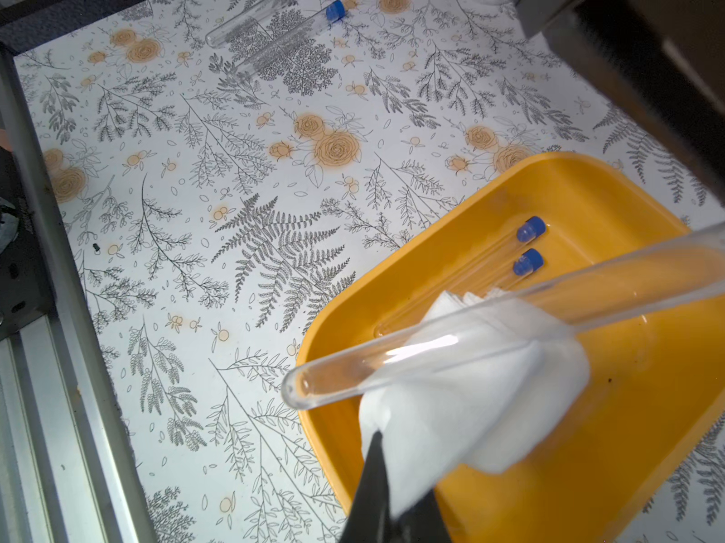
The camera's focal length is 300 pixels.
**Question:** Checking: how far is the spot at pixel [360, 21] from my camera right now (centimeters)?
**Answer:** 37.1 centimeters

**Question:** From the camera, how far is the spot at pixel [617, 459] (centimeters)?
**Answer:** 15.5 centimeters

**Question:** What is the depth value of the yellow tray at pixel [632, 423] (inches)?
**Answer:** 6.6 inches

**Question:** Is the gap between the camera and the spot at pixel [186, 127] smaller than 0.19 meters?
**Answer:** no

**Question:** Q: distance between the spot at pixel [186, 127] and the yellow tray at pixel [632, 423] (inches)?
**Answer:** 17.5 inches

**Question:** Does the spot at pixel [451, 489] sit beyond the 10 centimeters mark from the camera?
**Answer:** yes

